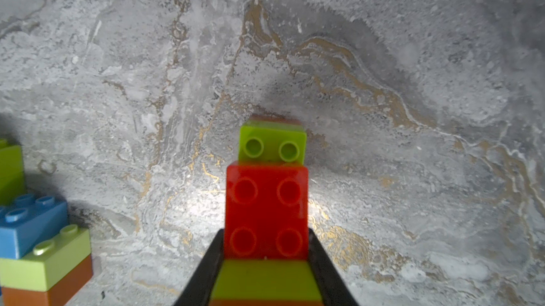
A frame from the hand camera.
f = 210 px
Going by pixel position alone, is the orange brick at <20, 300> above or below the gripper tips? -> below
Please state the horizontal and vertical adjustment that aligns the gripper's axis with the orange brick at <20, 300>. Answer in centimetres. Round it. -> 15 left, 6 down
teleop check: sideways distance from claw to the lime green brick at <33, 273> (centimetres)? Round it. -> 14 left
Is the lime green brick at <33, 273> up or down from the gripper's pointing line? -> down
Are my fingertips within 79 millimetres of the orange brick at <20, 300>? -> no
